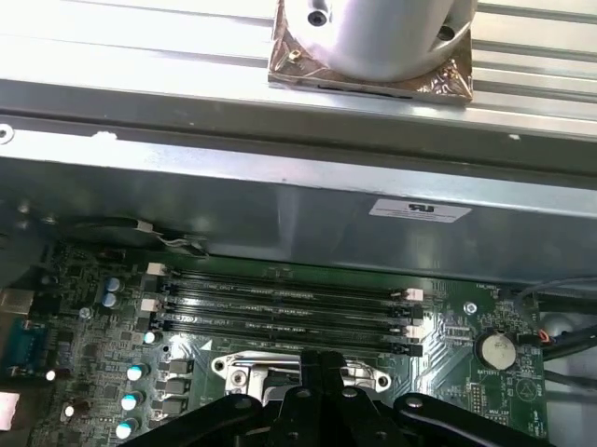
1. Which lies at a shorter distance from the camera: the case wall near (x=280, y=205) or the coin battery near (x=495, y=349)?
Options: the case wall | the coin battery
the case wall
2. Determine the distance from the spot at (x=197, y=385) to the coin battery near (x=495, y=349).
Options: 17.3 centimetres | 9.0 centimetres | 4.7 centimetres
17.3 centimetres
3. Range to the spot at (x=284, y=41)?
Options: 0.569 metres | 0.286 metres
0.286 metres
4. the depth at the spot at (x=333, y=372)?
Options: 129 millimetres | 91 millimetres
129 millimetres
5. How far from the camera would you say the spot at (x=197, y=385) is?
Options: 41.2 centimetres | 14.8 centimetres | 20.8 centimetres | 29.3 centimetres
20.8 centimetres
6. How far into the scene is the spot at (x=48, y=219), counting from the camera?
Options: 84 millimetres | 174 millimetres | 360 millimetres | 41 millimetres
174 millimetres
